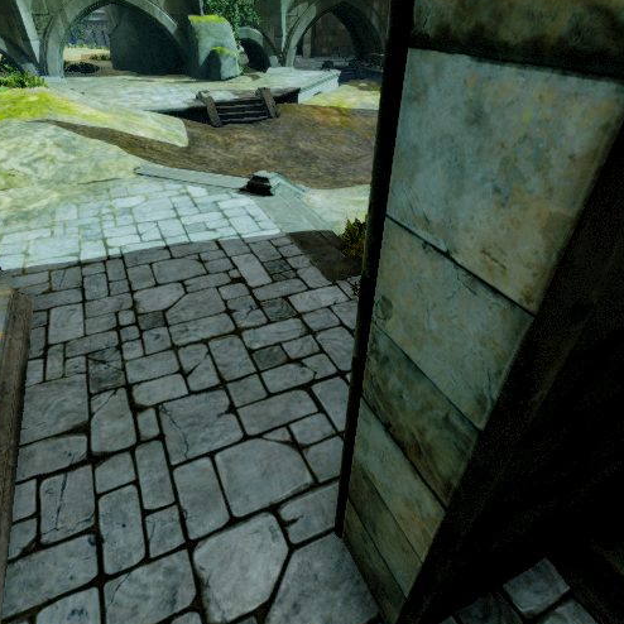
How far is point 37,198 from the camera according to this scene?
9.72 meters

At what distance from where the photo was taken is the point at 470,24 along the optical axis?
115cm

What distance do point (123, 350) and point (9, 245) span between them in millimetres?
4381

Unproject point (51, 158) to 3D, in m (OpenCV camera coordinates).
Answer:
(-7.01, -4.10, 11.05)

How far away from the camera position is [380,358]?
2070mm

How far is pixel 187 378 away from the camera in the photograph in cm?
506

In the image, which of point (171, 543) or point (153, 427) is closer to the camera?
point (171, 543)

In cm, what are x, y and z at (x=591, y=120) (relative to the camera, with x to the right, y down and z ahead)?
(62, -42, 92)

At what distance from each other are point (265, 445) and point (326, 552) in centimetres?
125

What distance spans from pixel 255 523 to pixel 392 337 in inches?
103

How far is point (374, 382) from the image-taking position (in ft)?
7.22

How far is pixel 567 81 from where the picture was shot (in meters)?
0.95

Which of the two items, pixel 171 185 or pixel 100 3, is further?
pixel 100 3

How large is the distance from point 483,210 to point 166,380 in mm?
4591

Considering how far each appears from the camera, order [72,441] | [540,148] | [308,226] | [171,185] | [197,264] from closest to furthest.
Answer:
[540,148]
[72,441]
[197,264]
[308,226]
[171,185]

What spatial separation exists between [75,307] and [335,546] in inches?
205

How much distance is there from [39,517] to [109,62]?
35.6 m

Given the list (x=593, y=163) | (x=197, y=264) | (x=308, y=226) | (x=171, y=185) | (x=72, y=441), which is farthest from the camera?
(x=171, y=185)

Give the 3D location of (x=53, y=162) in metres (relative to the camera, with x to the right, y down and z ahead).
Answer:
(-6.88, -3.96, 10.96)

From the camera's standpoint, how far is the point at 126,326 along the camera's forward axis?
19.3 ft

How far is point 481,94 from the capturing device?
117 cm

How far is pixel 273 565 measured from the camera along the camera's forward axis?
3.32 meters

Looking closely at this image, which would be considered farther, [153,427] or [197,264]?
[197,264]
